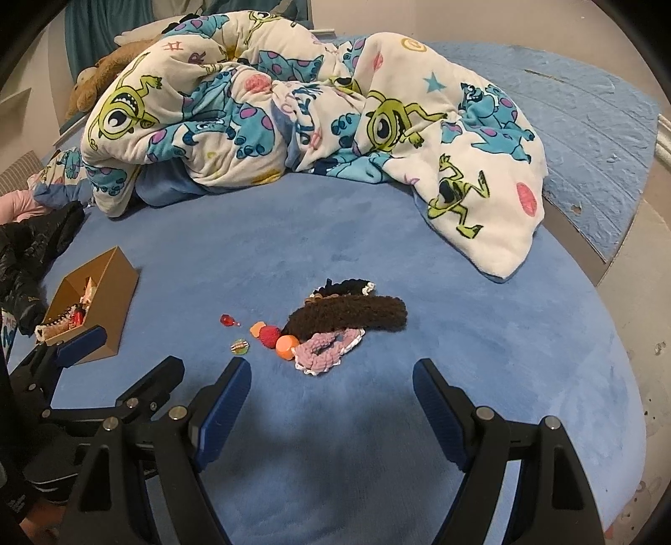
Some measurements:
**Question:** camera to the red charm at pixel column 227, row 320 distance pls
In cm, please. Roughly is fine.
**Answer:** 30

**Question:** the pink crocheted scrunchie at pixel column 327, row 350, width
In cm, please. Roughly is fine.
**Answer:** 4

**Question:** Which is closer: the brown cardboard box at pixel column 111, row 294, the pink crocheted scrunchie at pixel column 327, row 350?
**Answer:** pink crocheted scrunchie

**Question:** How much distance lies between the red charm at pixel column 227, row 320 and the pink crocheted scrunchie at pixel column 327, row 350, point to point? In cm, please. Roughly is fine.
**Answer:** 14

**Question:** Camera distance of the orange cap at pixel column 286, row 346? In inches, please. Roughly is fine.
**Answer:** 10

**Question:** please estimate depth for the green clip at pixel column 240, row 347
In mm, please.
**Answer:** 271

